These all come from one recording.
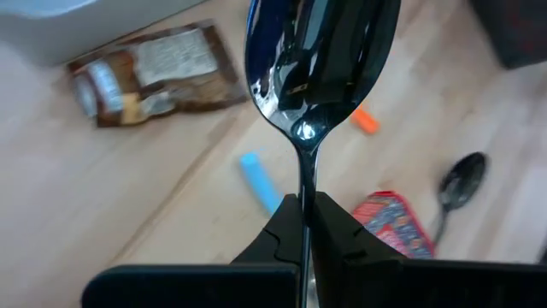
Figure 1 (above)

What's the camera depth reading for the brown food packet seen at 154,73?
It's roughly 212mm from the lens.
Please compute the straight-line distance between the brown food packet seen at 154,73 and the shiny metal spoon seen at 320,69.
Looks like 167mm.
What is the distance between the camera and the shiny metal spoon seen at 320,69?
I'd say 90mm.
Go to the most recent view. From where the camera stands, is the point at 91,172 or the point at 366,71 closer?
Going with the point at 366,71.
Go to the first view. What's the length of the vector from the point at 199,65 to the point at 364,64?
Around 175mm, point to point.
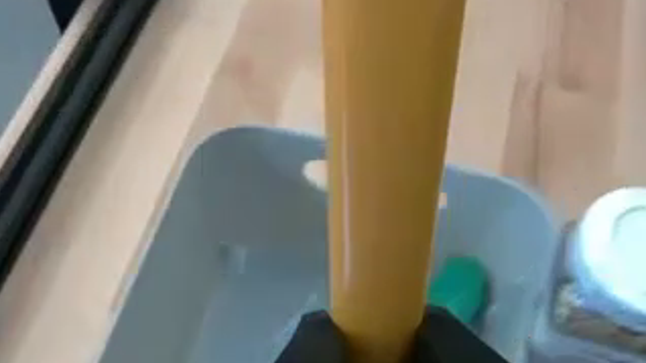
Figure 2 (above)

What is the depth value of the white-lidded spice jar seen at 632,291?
The camera is 196mm from the white-lidded spice jar seen at 632,291.
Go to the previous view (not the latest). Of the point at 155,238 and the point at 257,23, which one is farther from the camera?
The point at 155,238 is further away.
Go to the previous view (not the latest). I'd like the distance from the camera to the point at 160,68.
The point at 160,68 sits about 216mm away.
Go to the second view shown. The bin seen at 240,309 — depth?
About 297mm.
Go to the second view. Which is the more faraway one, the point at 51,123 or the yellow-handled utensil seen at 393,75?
The point at 51,123 lies farther out.
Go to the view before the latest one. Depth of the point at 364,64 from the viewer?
The depth is 91mm.
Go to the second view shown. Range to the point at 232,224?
Estimated at 303mm.
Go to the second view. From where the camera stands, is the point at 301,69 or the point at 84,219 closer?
Looks like the point at 84,219.
